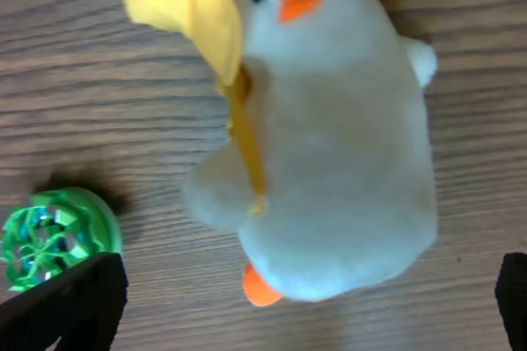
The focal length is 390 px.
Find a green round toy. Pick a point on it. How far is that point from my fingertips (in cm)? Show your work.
Where the fingertips would meet: pixel (304, 275), depth ~ 9.5 cm
Green round toy: pixel (62, 230), depth ~ 17.0 cm
Ahead = object depth - fingertip depth = 17.0 - 9.5 = 7.5 cm
Right of the fingertips ~ -10.6 cm
Down from the fingertips ~ 0.8 cm
Distance = sqrt(ahead**2 + right**2 + down**2) = sqrt(7.5**2 + (-10.6)**2 + 0.8**2) = 13.0 cm
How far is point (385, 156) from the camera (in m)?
0.107
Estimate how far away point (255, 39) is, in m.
0.100
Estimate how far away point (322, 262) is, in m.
0.109
